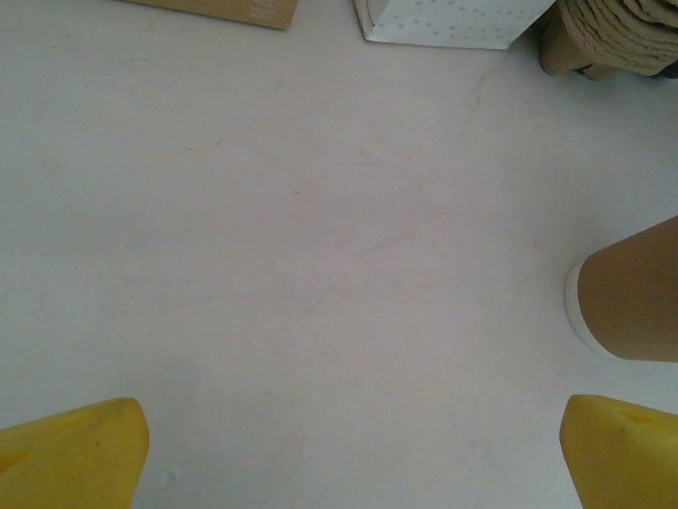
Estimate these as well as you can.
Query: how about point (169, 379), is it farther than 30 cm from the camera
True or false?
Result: false
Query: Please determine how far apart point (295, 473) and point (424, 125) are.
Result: 19.3 cm
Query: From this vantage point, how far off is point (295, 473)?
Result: 17.5 cm
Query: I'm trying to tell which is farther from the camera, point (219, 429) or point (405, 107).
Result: point (405, 107)
